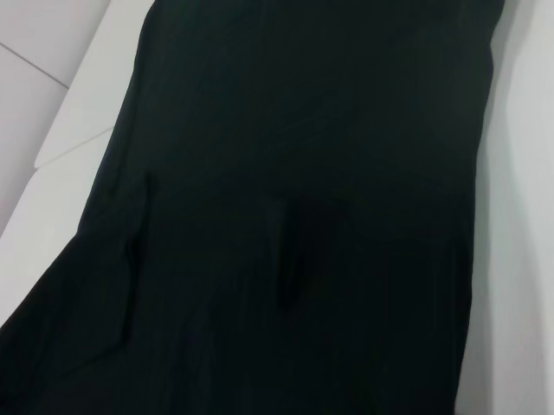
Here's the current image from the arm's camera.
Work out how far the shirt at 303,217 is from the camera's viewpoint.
about 32.6 cm
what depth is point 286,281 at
about 30.6 cm
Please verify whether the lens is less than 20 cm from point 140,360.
no
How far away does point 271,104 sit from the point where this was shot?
about 41.8 cm
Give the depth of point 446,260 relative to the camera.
about 26.3 cm
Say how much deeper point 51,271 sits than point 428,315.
about 28.9 cm
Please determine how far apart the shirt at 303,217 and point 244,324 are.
about 7.4 cm
